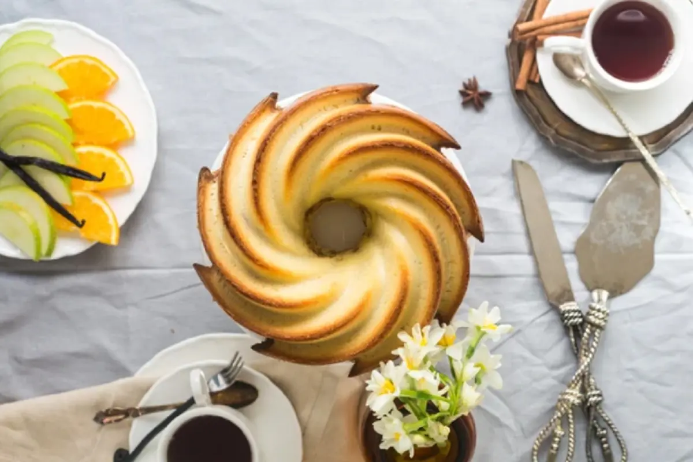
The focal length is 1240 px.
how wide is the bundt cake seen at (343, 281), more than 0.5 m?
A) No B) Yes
A
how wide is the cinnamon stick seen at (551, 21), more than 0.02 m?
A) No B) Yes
A
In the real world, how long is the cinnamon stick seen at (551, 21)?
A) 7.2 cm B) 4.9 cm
A
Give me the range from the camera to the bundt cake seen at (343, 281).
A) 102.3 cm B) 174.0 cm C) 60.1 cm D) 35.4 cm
A
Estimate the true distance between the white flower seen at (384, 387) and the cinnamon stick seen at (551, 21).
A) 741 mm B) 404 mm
B
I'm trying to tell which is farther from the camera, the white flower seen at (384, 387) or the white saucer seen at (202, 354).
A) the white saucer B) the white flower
A
